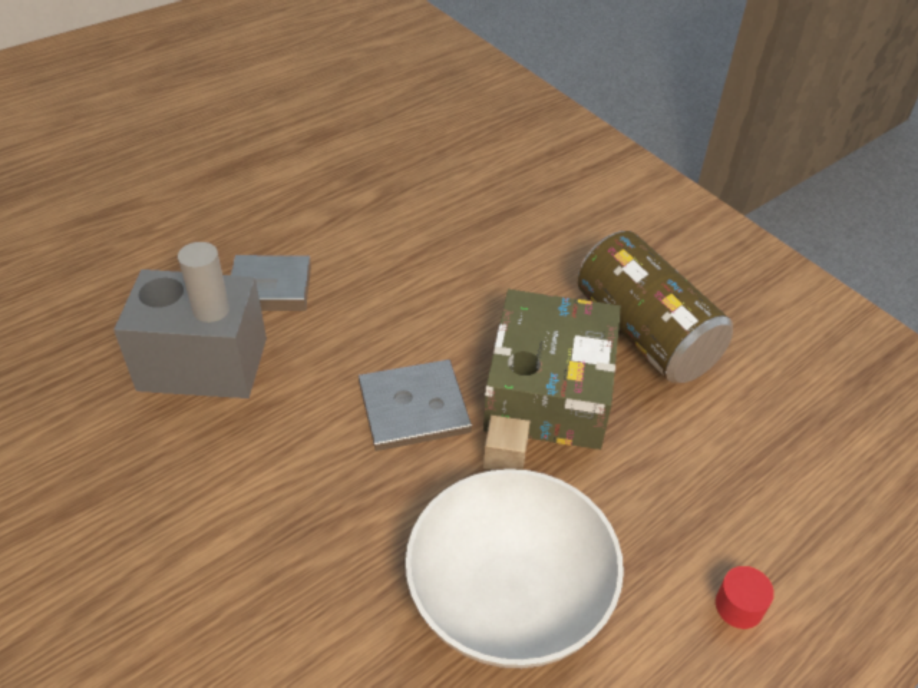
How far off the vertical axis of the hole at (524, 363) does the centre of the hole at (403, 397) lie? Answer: 0.09 m
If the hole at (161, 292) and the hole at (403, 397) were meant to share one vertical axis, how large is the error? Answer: 0.18 m
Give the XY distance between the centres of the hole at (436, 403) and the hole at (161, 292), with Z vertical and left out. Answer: 0.20 m
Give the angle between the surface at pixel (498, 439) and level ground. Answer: 1 degree
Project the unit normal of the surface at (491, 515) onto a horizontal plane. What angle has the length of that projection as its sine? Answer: 46 degrees
